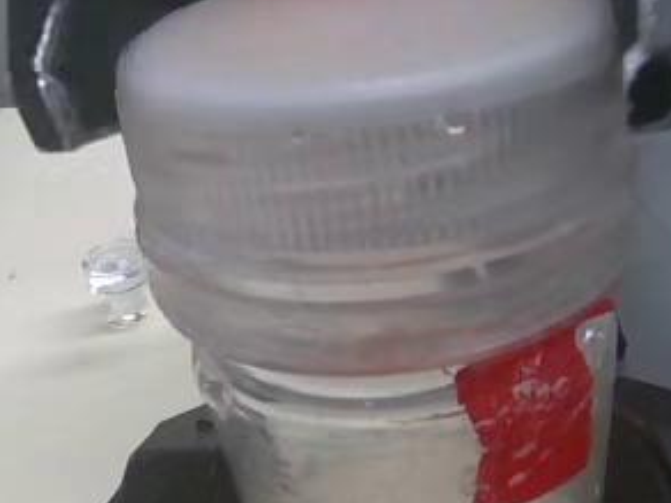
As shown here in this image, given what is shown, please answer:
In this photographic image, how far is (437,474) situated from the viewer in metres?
0.06

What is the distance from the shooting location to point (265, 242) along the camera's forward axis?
0.06 meters

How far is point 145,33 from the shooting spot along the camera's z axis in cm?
6.6

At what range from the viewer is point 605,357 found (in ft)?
0.21

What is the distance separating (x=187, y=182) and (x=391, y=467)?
0.02m

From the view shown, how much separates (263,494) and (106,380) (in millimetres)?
303

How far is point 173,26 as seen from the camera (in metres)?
0.07

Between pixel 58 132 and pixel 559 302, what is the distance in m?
0.04

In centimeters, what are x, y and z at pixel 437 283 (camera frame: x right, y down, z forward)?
(0.6, 0.2, 5.5)

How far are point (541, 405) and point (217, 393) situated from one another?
0.02 m

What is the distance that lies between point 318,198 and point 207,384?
0.02m

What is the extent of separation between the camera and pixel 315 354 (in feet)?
0.19

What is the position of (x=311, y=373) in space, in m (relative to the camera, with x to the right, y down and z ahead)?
(-0.002, 0.008, 0.060)

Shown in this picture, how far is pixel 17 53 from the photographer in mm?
64

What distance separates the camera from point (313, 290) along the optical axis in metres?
0.06

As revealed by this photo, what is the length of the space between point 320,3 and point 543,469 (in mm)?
36

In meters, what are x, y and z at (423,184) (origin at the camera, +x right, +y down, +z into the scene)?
(0.005, -0.004, 0.053)

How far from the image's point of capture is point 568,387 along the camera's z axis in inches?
2.43
